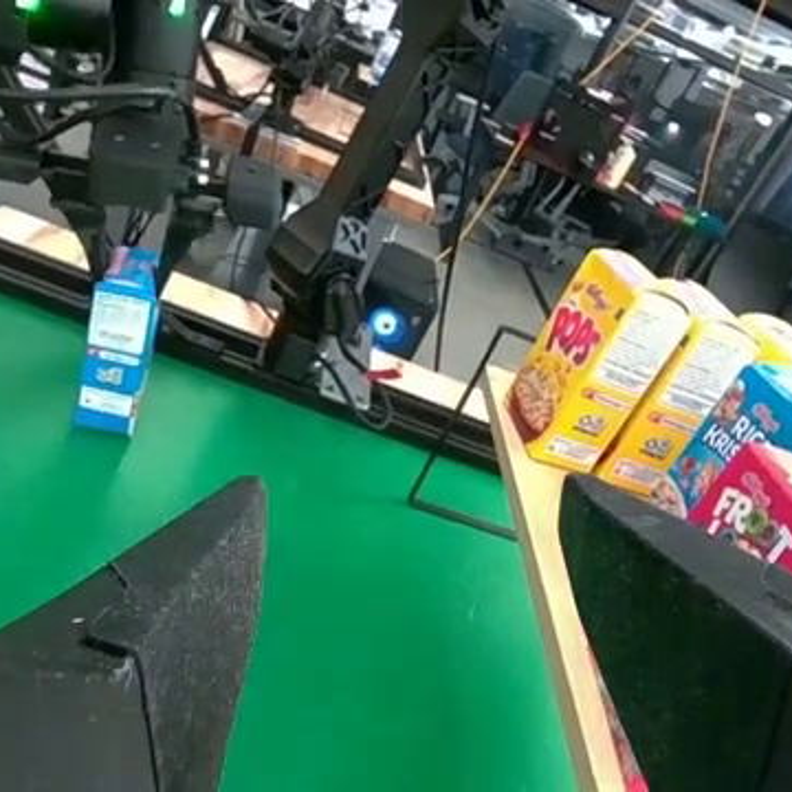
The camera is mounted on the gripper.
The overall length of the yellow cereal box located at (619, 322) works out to 0.131 m.
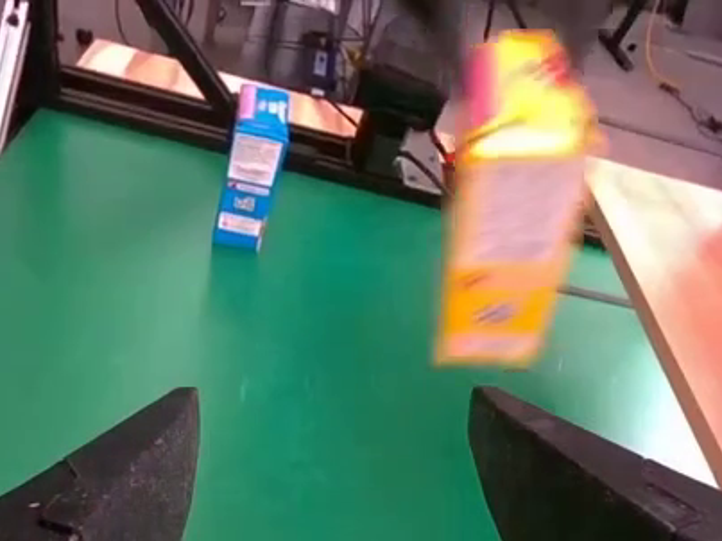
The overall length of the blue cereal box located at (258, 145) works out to 0.133 m.
